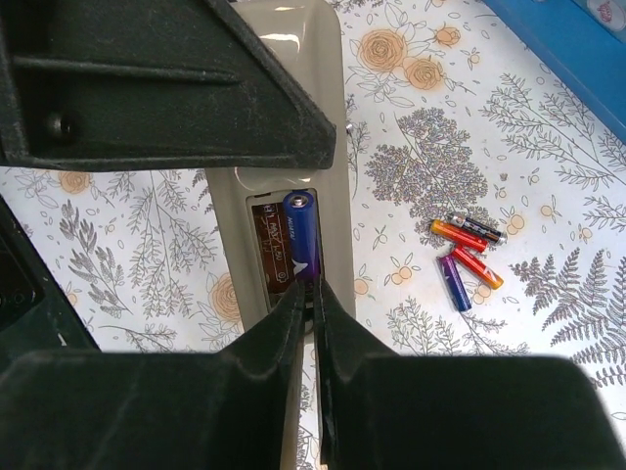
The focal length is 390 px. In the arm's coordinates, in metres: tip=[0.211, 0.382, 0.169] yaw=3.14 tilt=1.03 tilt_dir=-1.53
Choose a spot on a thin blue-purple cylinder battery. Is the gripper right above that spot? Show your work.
Thin blue-purple cylinder battery: pixel (446, 261)
Going straight down, the gripper lands at: (309, 288)
Error right in the picture ≈ 0.091 m
Error up in the picture ≈ 0.024 m
Picture right, in the arm's axes = (cos(yaw), sin(yaw)) = (cos(3.14), sin(3.14)) = (-1.000, 0.002)
Picture up, in the arm's axes = (-sin(yaw), cos(yaw)) = (-0.002, -1.000)
Move = error right × picture right + error up × picture up = 0.091 × (-1.000, 0.002) + 0.024 × (-0.002, -1.000) = (-0.091, -0.024) m
Target = tip + move = (0.211, 0.382) + (-0.091, -0.024) = (0.120, 0.358) m
Distance to move = √((-0.091)² + (-0.024)²) = 0.094 m
Lined up (within 0.02 m)? 0.094 ≥ 0.02, so no
